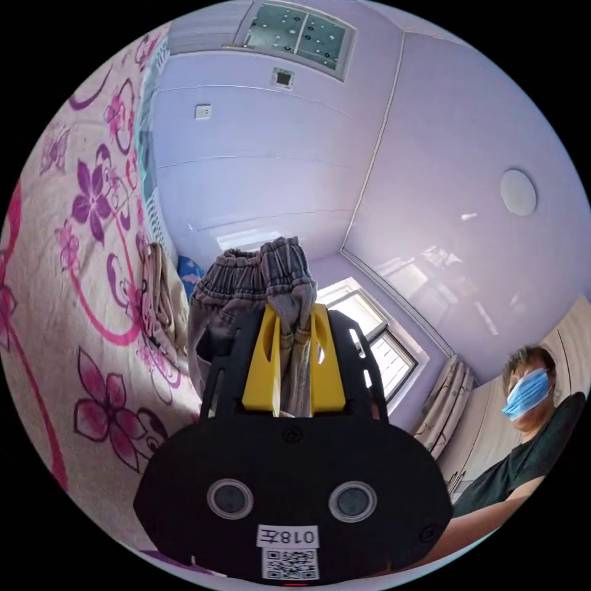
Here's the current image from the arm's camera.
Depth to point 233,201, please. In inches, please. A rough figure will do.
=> approximately 50 in
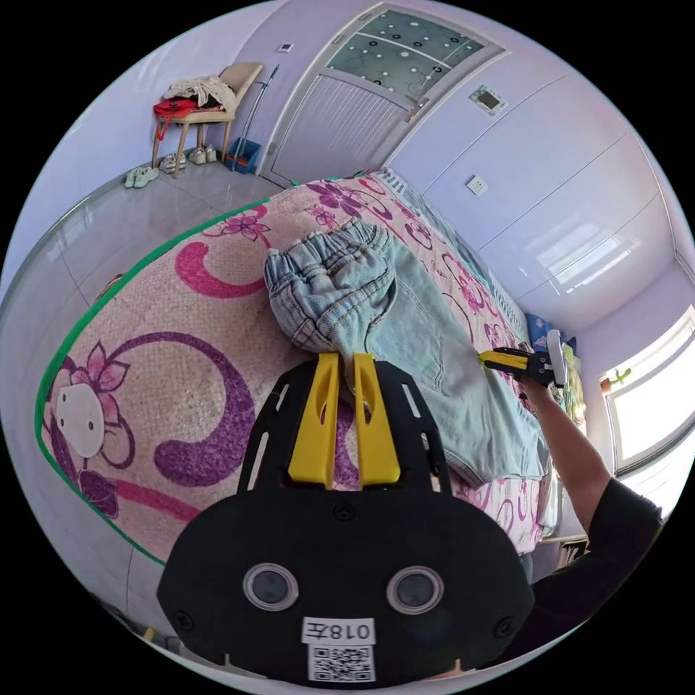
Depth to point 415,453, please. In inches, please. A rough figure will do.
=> approximately 3 in
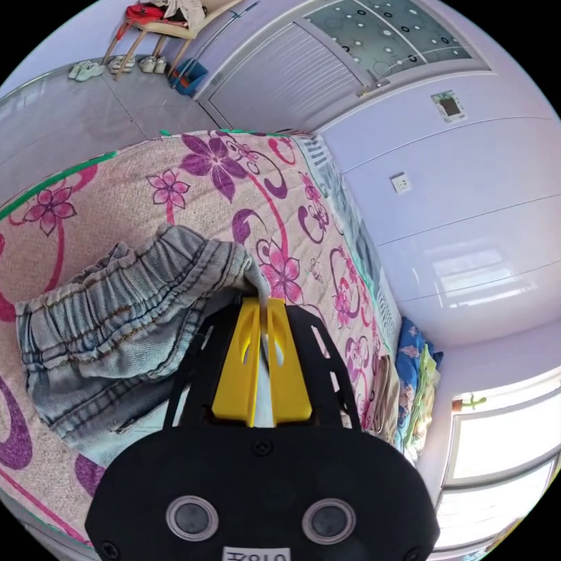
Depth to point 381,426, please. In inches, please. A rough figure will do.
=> approximately 23 in
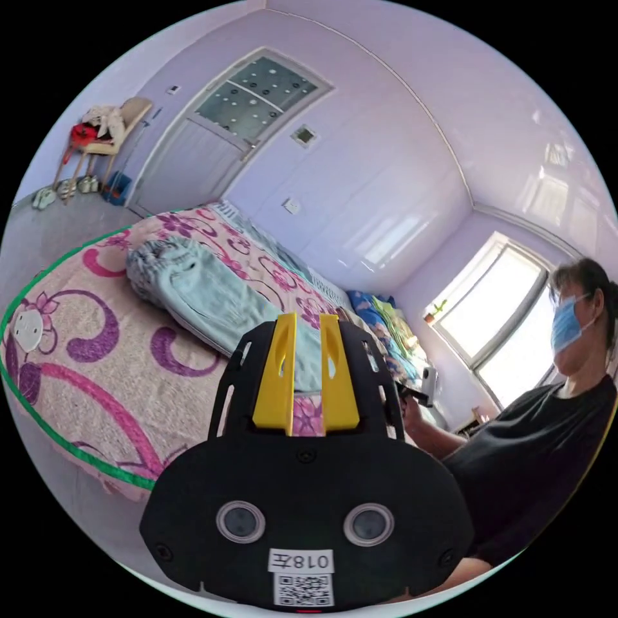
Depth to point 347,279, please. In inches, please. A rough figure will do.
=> approximately 79 in
